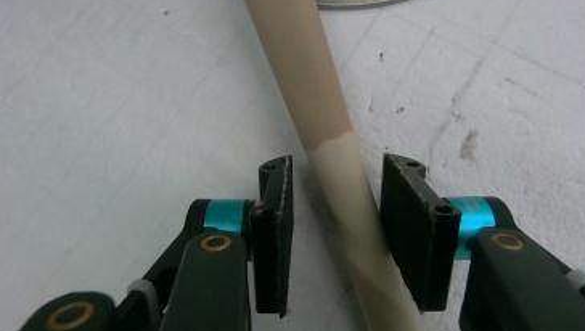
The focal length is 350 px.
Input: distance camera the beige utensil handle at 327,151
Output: 3.5 inches
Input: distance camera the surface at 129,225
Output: 4.5 inches
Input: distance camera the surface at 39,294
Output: 4.3 inches
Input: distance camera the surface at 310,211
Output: 4.3 inches
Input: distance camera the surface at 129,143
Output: 4.8 inches
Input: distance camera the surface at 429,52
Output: 4.8 inches
